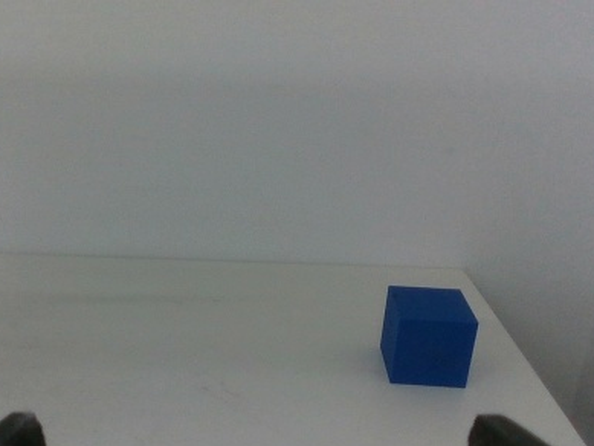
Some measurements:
4 cm of clearance, enough for the blue cube? No
